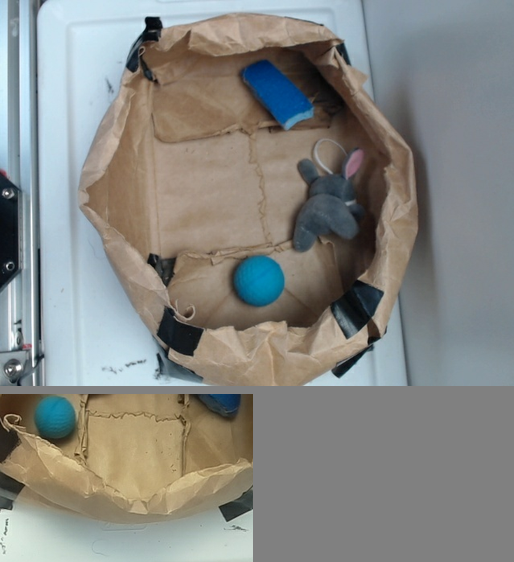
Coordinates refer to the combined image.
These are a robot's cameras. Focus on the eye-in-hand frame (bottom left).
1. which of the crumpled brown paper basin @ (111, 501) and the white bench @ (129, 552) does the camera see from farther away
I think the white bench.
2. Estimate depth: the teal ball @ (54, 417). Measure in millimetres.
About 272 mm from the camera.
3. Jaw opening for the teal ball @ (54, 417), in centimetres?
4.2 cm wide.
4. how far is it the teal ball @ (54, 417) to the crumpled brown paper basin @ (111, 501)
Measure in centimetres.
Straight line: 14.3 cm.
